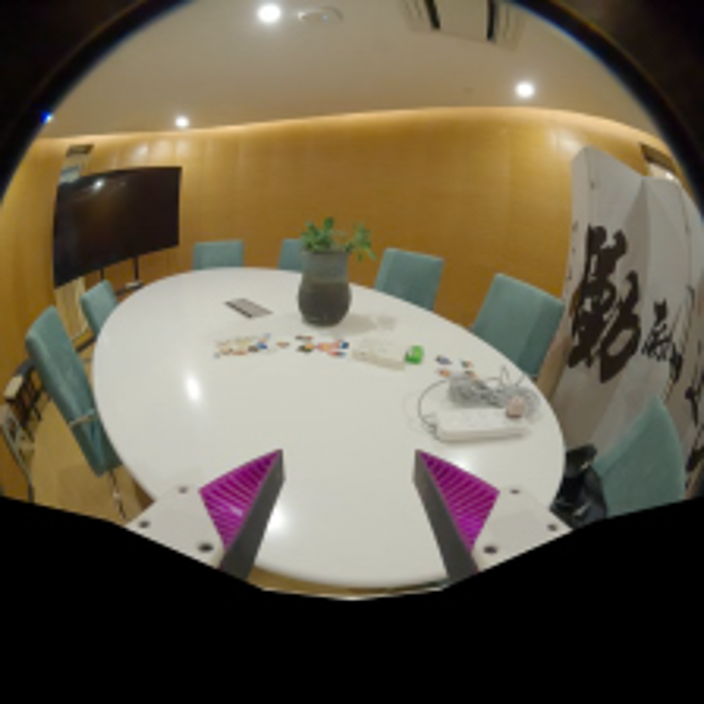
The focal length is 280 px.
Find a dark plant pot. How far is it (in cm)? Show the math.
Position in the image: (325, 293)
Edges: (325, 253), (325, 325)
Size in pixels = 325 − 253 = 72 px
Physical size ≈ 25.8 cm
Distance = focal length × physical size ÷ size in pixels = 280 × 25.8 ÷ 72 = 100.3 cm
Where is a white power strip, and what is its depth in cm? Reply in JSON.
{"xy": [457, 422], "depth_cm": 53.5}
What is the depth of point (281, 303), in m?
1.260
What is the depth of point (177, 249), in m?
3.038
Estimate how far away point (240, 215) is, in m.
3.264
